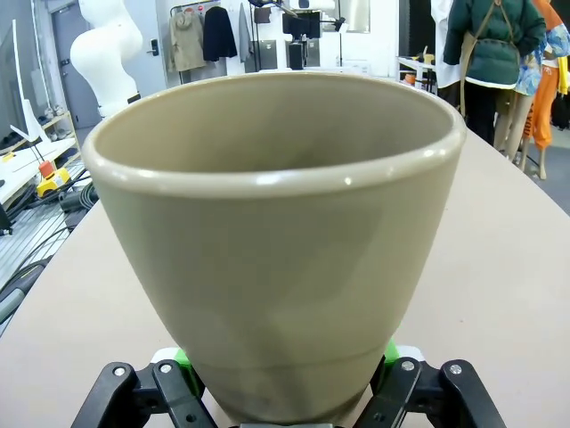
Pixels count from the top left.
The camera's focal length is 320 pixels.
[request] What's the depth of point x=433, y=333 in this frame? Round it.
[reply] 19 centimeters from the camera.
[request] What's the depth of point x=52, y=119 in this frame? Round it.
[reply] 237 centimeters from the camera.
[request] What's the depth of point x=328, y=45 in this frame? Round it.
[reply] 336 centimeters from the camera.
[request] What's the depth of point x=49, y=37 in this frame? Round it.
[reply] 268 centimeters from the camera.
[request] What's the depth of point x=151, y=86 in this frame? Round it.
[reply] 328 centimeters from the camera.
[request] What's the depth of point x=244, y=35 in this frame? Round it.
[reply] 323 centimeters from the camera.
